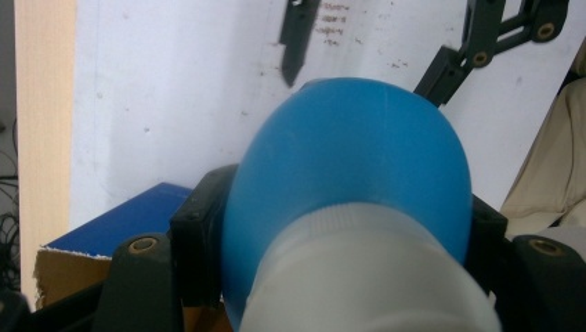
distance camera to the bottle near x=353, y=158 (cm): 7
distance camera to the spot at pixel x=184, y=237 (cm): 7
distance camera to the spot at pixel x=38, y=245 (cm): 43
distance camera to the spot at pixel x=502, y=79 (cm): 30
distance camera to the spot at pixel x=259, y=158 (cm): 8
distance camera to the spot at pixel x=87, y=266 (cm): 22
